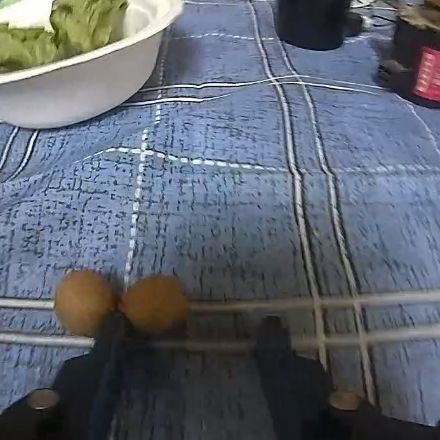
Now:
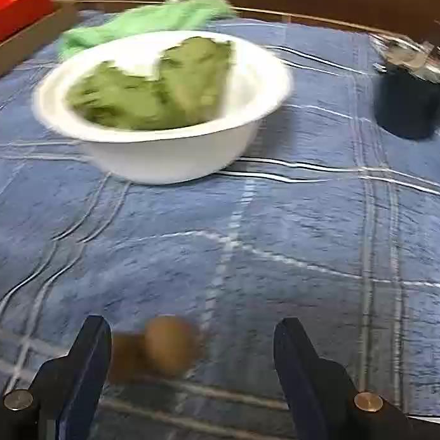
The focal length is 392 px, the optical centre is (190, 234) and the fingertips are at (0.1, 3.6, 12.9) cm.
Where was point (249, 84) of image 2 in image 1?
[143, 15]
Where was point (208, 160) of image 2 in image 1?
[112, 92]
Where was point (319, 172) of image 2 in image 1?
[228, 88]
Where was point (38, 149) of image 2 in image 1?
out of view
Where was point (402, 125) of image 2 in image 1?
[305, 36]
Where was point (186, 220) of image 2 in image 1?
[98, 147]
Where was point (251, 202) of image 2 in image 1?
[161, 120]
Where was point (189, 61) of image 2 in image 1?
[80, 4]
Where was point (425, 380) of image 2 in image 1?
[377, 259]
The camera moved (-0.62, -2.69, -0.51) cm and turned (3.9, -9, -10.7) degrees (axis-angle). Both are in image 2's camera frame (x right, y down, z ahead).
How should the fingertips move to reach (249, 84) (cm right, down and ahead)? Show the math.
Same point in image 1: (143, 15)
Lens distortion: too large to triangulate
Estimated depth: about 23.0 cm
Right of the camera: about 3.7 cm
Down from the camera: about -9.3 cm
From the fingertips = (right, down, depth) - fingertips = (3.7, -9.3, 23.0) - (0.1, 3.6, 12.9) = (3.6, -12.9, 10.1) cm
Between the fingers? no
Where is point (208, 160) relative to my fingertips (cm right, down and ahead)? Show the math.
Same point in image 1: (112, 92)
Lens distortion: too large to triangulate
Estimated depth: about 20.7 cm
Right of the camera = (x - centre x) * depth / focal length = (208 - 190) * 20.7 / 392 = 1.0 cm
Down from the camera = (y - centre y) * depth / focal length = (160 - 234) * 20.7 / 392 = -3.9 cm
From the fingertips = (right, down, depth) - fingertips = (1.0, -3.9, 20.7) - (0.1, 3.6, 12.9) = (0.9, -7.5, 7.8) cm
Between the fingers? no
